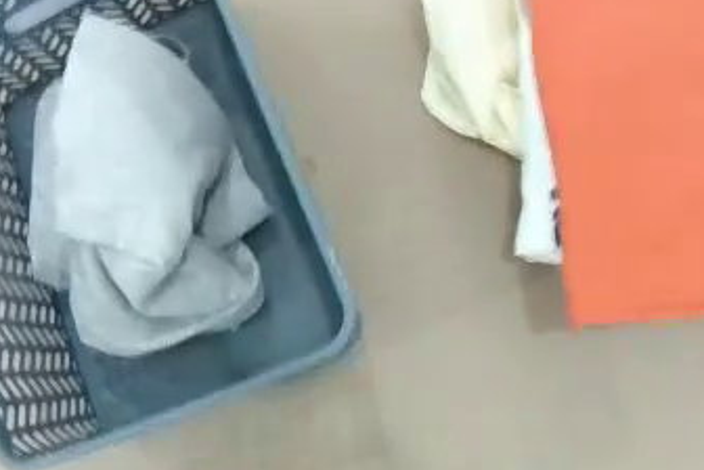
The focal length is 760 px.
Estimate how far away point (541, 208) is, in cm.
42.6
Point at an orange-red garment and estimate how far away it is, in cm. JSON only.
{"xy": [669, 53], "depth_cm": 37.0}
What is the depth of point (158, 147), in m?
0.43
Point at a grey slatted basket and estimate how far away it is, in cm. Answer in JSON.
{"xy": [59, 399], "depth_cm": 49.3}
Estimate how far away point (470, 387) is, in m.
0.48
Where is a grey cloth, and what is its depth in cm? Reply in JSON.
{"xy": [143, 204], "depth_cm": 42.3}
